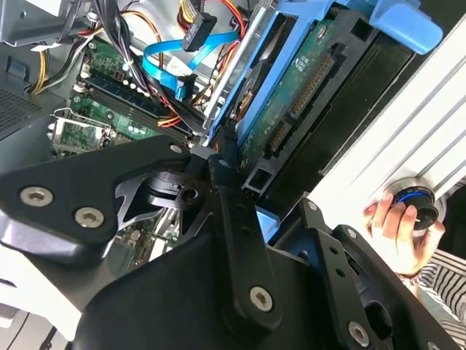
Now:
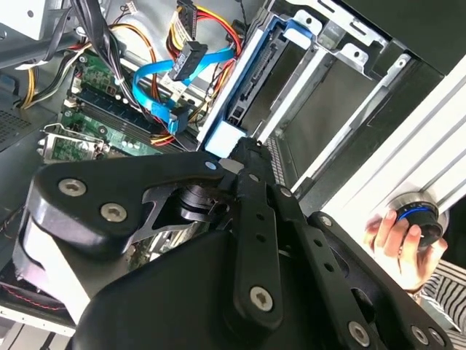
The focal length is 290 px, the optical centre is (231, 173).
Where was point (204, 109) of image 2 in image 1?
[208, 94]
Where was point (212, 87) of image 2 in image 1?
[216, 69]
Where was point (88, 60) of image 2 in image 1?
[97, 46]
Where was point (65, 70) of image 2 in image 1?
[74, 56]
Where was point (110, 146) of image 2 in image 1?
[117, 132]
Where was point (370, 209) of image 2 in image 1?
[368, 195]
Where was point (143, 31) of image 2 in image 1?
[150, 18]
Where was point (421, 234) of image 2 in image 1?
[418, 217]
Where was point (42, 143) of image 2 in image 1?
[52, 127]
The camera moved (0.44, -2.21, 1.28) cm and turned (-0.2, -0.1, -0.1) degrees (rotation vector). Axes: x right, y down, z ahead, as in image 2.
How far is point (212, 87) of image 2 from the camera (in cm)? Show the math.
Same point in image 1: (216, 69)
Lens distortion: small
With the camera's turn undone = (216, 69) rotated by (0.2, 0.1, 0.1) degrees = (217, 68)
Disparity in y = 68 - 87 = -19 px
Pixels from centre = 68 - 173 = -105 px
Depth = (focal length * move down - pixels from centre * move ahead) / disparity = (290 * (-2.21) - (-105) * 1.28) / (-19) = (-640.9 - (-134.4)) / (-19) = -506.5 / (-19) = 26.7 cm
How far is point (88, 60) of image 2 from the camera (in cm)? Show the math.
Same point in image 1: (97, 46)
Lens distortion: small
With the camera's turn undone = (97, 46) rotated by (0.2, 0.1, 0.1) degrees = (98, 45)
Disparity in y = 45 - 60 = -15 px
Pixels from centre = 45 - 173 = -128 px
Depth = (focal length * move down - pixels from centre * move ahead) / disparity = (290 * (-2.21) - (-128) * 1.28) / (-15) = (-640.9 - (-163.84)) / (-15) = -477.06 / (-15) = 31.8 cm
